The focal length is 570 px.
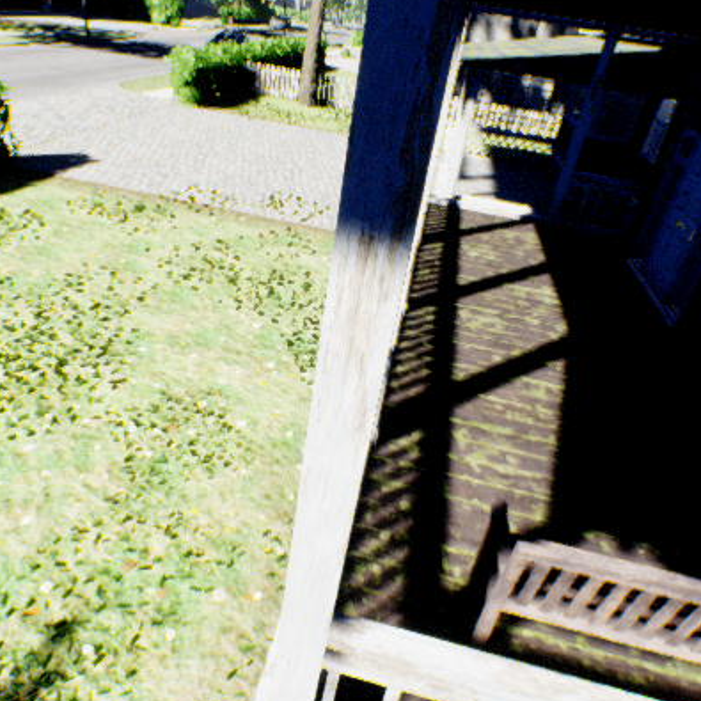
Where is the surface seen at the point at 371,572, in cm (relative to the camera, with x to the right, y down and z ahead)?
(14, 147, 384)

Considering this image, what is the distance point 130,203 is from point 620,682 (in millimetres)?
11483

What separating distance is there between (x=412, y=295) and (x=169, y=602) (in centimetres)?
465

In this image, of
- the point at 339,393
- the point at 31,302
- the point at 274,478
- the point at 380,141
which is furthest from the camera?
the point at 31,302

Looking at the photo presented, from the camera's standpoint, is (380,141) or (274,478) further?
(274,478)

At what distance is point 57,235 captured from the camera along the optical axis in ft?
32.4

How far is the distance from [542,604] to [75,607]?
11.1 ft

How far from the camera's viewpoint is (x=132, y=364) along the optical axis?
7016 millimetres

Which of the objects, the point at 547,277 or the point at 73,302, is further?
the point at 547,277

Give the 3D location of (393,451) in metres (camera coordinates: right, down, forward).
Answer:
(0.36, 0.85, 4.88)

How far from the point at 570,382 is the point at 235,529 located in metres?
3.83

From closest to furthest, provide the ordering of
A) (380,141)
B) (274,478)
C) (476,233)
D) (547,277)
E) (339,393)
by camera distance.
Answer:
1. (380,141)
2. (339,393)
3. (274,478)
4. (547,277)
5. (476,233)

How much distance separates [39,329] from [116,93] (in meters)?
17.7

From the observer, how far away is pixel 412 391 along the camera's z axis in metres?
5.68

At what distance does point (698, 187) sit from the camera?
8.06 m

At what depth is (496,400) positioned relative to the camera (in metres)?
5.77

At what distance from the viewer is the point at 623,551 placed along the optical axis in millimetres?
4343

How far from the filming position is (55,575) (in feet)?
14.9

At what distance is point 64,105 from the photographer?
18.1m

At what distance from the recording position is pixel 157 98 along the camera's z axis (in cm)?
2114

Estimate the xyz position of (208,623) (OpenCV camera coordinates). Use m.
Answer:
(-1.09, 2.09, 4.42)

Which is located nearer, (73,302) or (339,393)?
(339,393)

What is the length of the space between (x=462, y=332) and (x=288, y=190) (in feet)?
28.0
